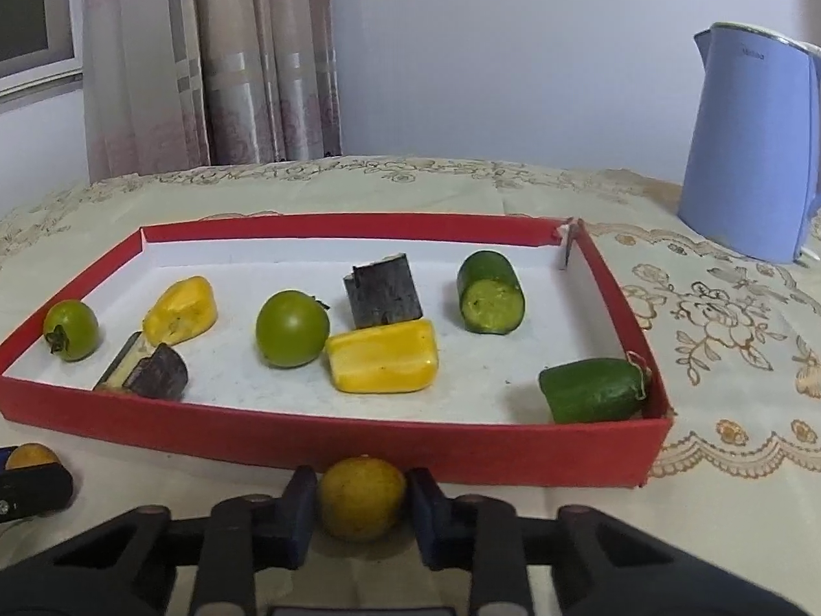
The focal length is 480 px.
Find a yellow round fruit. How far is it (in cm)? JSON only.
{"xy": [362, 503], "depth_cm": 13.3}
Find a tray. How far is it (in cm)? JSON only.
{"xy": [312, 435], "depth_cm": 16.3}
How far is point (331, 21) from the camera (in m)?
1.103
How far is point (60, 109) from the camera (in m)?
0.784
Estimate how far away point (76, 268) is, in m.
0.377
